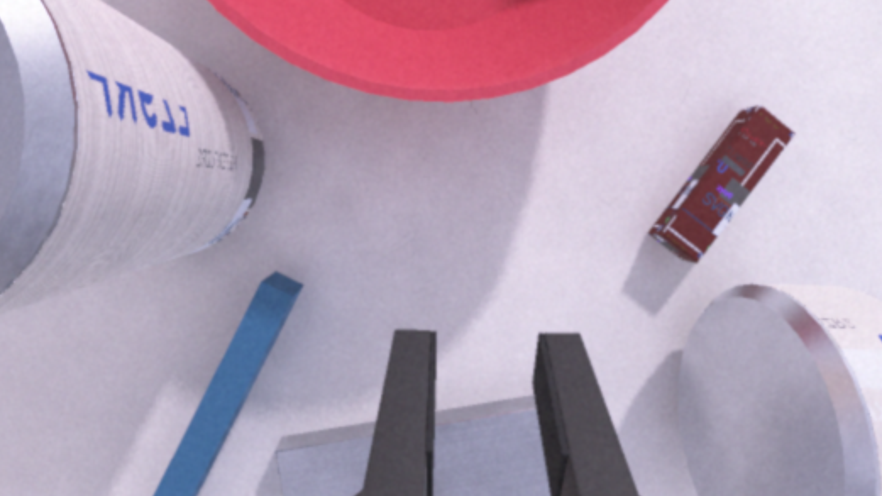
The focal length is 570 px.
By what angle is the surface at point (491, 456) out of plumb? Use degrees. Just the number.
90
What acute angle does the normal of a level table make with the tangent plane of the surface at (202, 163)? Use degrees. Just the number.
0
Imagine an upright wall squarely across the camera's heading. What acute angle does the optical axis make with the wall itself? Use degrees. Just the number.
8
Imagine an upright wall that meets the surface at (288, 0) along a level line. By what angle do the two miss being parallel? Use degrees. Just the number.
34
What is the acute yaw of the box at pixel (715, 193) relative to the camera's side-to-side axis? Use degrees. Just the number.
53
